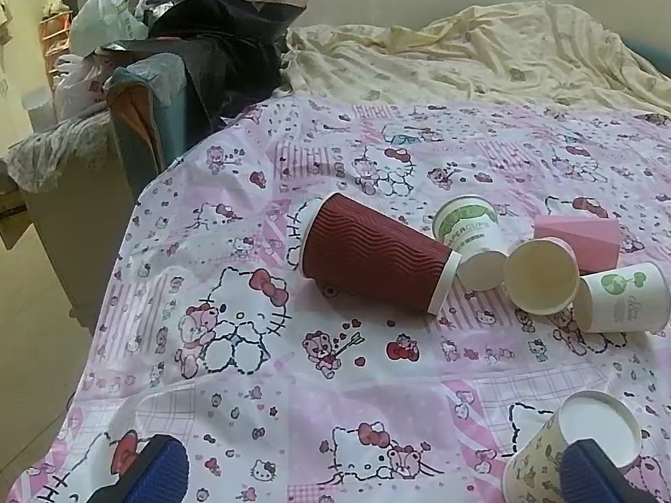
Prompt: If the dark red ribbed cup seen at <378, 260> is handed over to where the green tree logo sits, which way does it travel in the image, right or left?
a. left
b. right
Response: b. right

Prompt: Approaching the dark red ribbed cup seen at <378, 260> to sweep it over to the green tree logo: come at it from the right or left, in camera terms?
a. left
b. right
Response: a. left

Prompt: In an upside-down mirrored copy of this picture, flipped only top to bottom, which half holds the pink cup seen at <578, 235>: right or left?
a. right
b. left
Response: a. right

